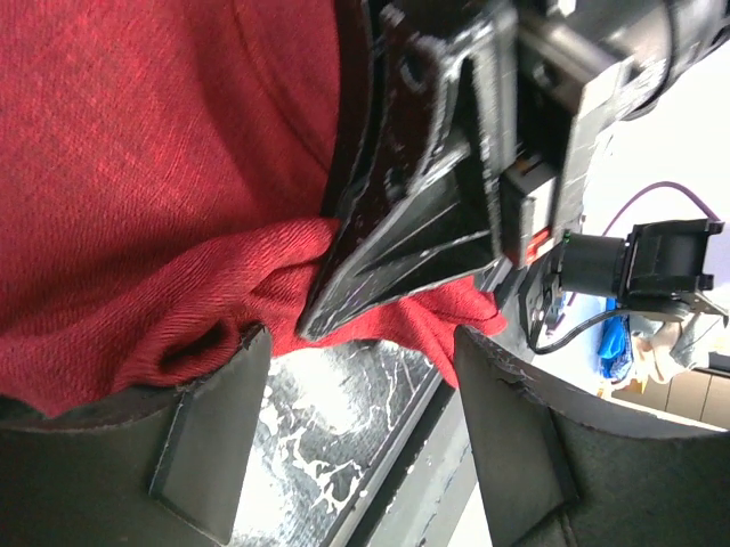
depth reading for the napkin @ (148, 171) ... 12.2 cm
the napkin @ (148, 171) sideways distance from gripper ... left 5.8 cm
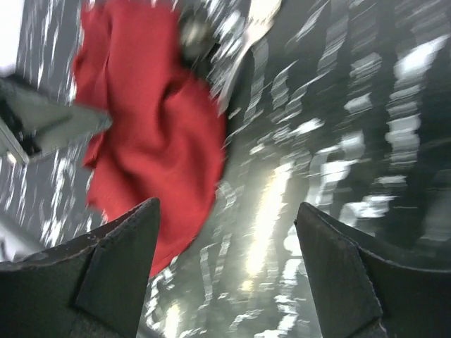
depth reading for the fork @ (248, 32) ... 28.9 cm
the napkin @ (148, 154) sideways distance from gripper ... left 8.3 cm
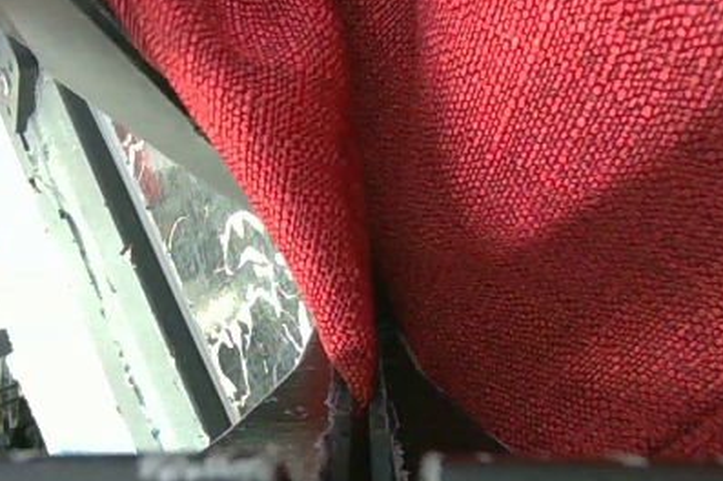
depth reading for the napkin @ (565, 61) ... 9.0 cm
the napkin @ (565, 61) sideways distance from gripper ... right 2.6 cm
